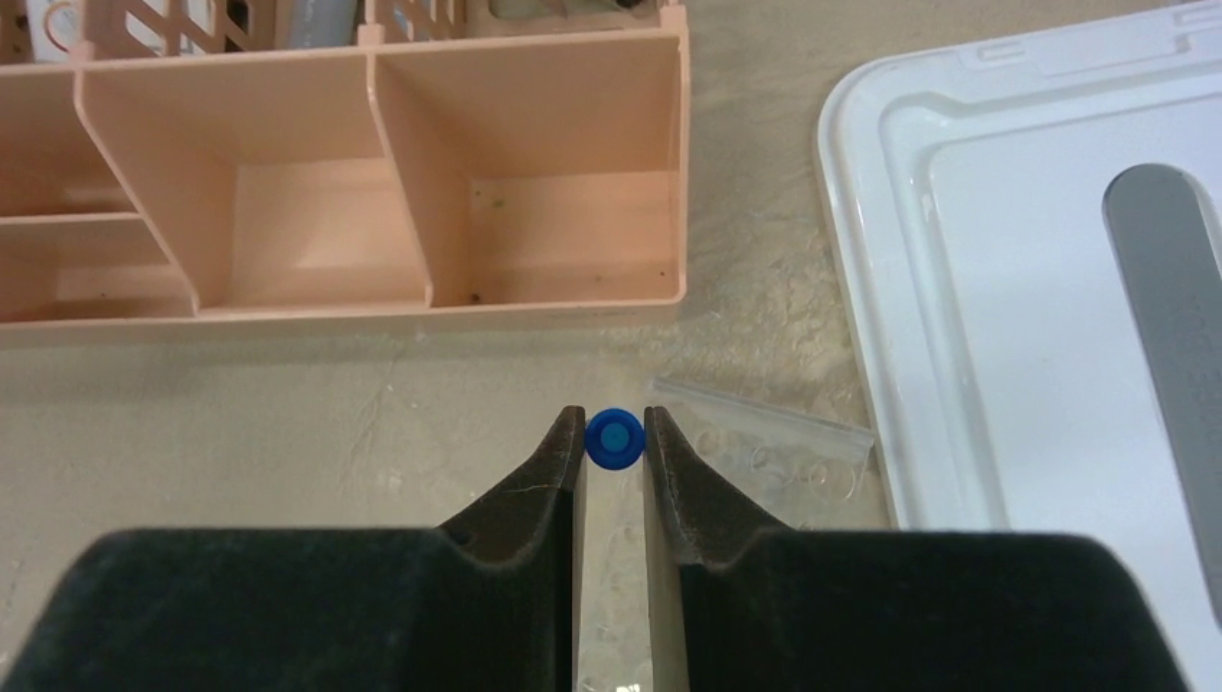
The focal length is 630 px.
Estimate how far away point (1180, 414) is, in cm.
21.0
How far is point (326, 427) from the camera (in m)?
0.242
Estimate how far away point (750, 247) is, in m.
0.242
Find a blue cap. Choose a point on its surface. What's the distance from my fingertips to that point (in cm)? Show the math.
Where the fingertips would meet: pixel (615, 420), depth ~ 15.0 cm
Blue cap: pixel (613, 431), depth ~ 13.0 cm
Ahead = object depth - fingertip depth = 13.0 - 15.0 = -2.0 cm
Right of the fingertips ~ 0.0 cm
Down from the fingertips ~ 0.1 cm
Total distance = sqrt(ahead**2 + right**2 + down**2) = sqrt((-2.0)**2 + 0.0**2 + 0.1**2) = 2.0 cm
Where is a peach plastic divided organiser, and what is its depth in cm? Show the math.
Position in the image: (421, 179)
Opposite edges: (344, 48), (344, 327)
Apparent span = 327 - 48 = 279 px
Actual span ~ 8.6 cm
Depth = focal length * actual span / apparent span = 630 * 8.6 / 279 = 19.4 cm
